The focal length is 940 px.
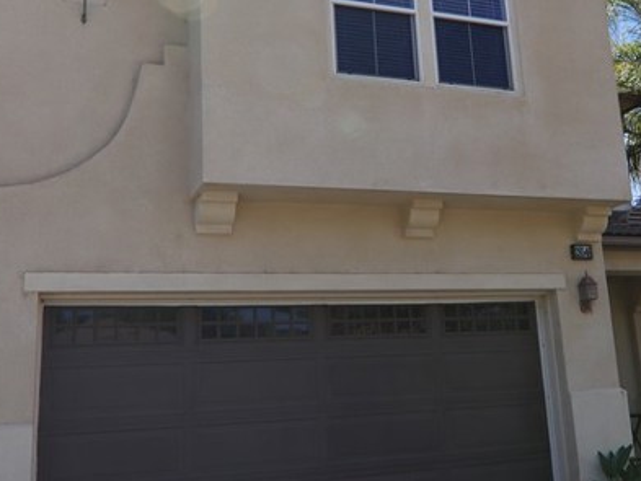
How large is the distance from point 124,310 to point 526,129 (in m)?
4.56

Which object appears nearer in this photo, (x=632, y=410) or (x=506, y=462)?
(x=506, y=462)

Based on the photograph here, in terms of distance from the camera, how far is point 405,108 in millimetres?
9616

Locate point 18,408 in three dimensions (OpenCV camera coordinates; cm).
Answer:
(-257, 143, 855)

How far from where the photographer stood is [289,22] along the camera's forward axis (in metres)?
9.40

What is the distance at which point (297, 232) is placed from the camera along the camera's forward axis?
9.71m

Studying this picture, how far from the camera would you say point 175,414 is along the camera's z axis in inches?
361

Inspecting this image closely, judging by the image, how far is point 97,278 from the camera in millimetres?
8957

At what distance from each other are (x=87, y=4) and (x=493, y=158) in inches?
176

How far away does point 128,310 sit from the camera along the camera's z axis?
30.4 ft

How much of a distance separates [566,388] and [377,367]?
2.23 metres

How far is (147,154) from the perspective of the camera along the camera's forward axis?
30.7ft

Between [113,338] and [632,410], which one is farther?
[632,410]

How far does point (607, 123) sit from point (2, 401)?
6.87 metres

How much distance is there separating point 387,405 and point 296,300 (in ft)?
4.80

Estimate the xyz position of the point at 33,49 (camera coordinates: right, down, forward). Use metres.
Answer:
(-2.78, -1.88, 9.42)

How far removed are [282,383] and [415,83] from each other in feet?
11.0

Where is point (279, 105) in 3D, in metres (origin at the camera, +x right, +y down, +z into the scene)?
(-0.38, -1.33, 9.15)

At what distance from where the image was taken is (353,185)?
9274 mm

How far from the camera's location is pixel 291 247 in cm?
967

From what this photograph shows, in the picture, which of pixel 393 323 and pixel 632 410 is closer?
pixel 393 323
